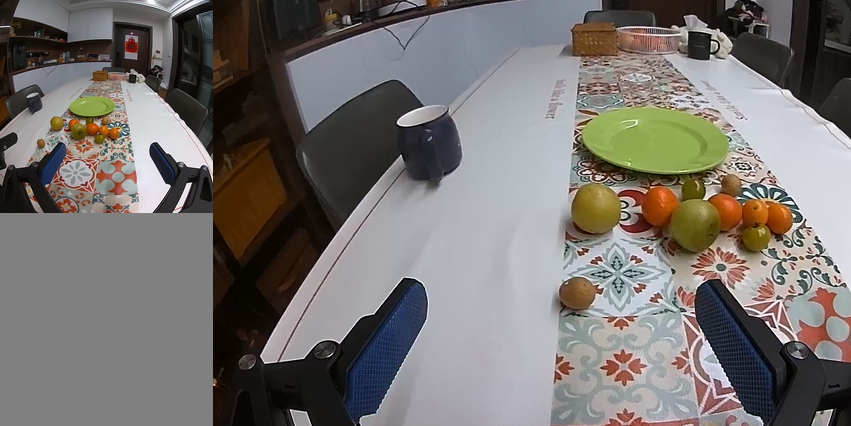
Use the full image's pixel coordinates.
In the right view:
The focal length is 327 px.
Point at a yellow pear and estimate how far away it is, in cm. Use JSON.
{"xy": [595, 209], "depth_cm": 30.0}
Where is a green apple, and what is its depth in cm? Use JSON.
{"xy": [696, 225], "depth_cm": 26.8}
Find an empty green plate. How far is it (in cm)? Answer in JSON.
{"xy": [656, 139], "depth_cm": 48.2}
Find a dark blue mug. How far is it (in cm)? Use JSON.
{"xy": [429, 140], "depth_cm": 38.7}
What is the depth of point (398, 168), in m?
0.48
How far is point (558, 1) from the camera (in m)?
1.86
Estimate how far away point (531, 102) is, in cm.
67.3
